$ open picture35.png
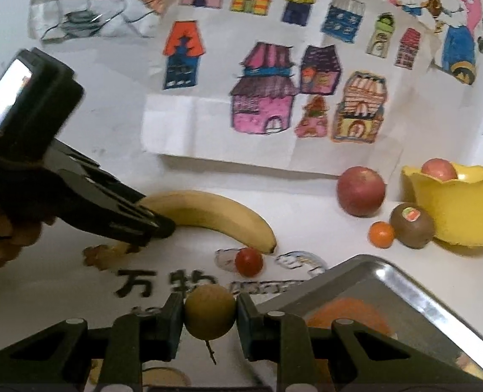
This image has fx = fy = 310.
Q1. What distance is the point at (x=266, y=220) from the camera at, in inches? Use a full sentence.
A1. Relative to the camera, the point at (x=266, y=220) sits at a depth of 14.2 in.

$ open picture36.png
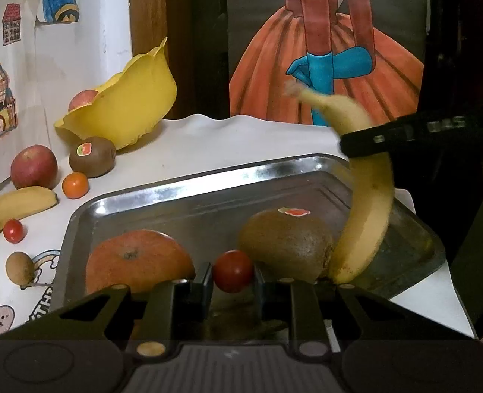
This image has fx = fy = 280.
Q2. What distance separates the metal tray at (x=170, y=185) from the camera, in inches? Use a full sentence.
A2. The range from the camera to the metal tray at (x=170, y=185) is 11.0 in.

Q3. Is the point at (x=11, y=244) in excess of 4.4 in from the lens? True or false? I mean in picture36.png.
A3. true

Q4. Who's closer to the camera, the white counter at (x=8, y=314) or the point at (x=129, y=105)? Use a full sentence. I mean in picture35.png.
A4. Of the two, the white counter at (x=8, y=314) and the point at (x=129, y=105), the one nearest the camera is the white counter at (x=8, y=314).

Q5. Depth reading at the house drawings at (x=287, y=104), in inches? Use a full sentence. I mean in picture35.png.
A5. The house drawings at (x=287, y=104) lies at roughly 14.5 in from the camera.

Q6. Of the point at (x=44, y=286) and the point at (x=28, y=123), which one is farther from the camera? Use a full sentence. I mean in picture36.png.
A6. Comparing the point at (x=44, y=286) and the point at (x=28, y=123), the more distant object is the point at (x=28, y=123).

